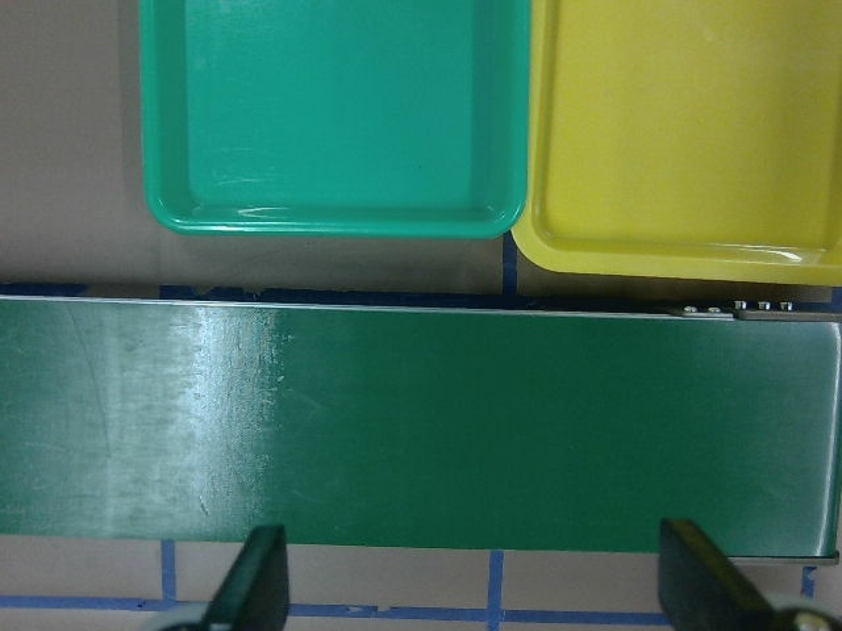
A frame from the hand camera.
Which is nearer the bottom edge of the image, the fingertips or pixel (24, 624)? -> pixel (24, 624)
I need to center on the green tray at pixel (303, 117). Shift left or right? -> left
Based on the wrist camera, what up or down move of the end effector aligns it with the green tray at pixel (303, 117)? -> up by 163 mm
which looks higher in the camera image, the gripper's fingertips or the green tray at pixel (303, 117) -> the green tray at pixel (303, 117)
